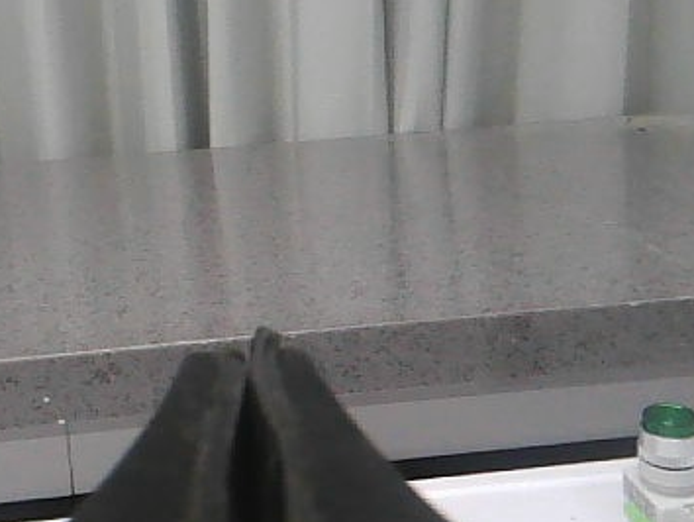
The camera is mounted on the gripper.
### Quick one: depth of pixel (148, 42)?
It's about 42.2 inches away.

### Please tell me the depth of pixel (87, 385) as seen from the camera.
Somewhere near 20.4 inches.

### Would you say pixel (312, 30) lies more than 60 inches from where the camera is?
No.

